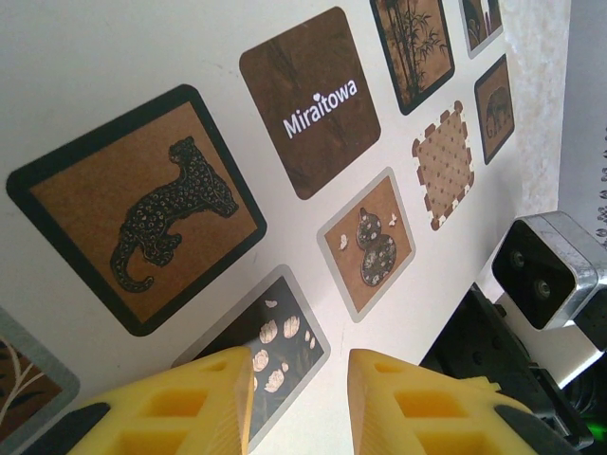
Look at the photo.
<question>Does the surface at (545,217) or the surface at (256,116) sit farther from the camera?</question>
<answer>surface at (545,217)</answer>
<question>What's the straight distance from the surface at (14,203) over to the box lid near (142,58)? Report lengths in m. Digits only.</question>
<answer>0.035</answer>
<question>Give the 3D distance separating the surface at (333,340) and the surface at (603,175). Report lengths in m. Digits only.</question>
<answer>0.625</answer>
<question>The box lid near (142,58) — depth? Report lengths in m. Digits only.</question>
<answer>0.071</answer>
<question>What's the distance to the surface at (417,385) from the camera position? Report lengths in m. Digits only.</question>
<answer>0.072</answer>
<question>how much deeper in the frame is the surface at (333,340) than the surface at (14,203)
Report lengths in m. Digits only.</question>
<answer>0.057</answer>
<question>Estimate depth: the surface at (603,175). Report lengths in m. Digits only.</question>
<answer>0.545</answer>
